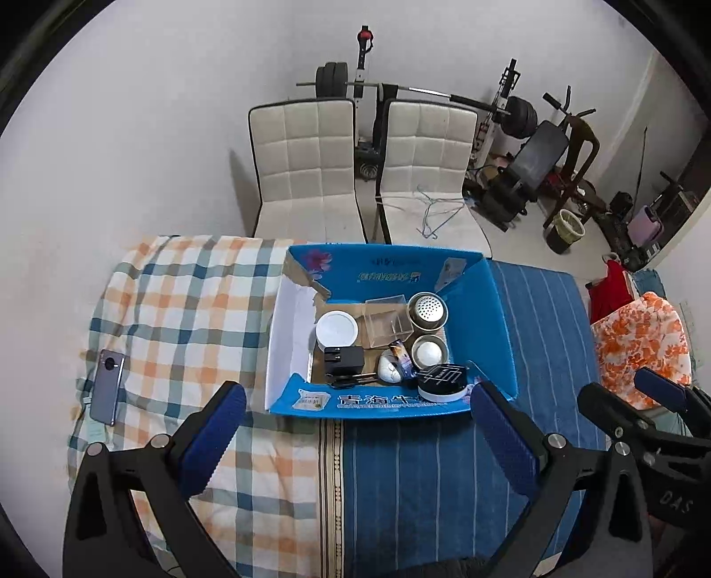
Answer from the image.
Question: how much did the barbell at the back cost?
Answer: can't tell, the photo doesn't show what it cost.

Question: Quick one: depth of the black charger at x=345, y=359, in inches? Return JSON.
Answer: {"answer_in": 15.4}

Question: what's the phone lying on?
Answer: the checkered cloth

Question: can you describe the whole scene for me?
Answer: it's a view from above of a table or bed-like surface covered with a plaid cloth and a blue striped one, with an open box of small items in the middle and a phone off to the left. two white padded chairs stand behind it, with a barbell and other workout gear against the back wall. dark gripper jaws reach in from the bottom of the view.

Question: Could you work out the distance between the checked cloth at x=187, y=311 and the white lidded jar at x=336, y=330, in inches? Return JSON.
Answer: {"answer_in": 12.1}

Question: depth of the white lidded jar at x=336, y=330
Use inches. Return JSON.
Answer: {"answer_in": 16.8}

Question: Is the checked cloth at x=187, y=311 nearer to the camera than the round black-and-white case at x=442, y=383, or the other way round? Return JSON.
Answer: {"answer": "round black-and-white case"}

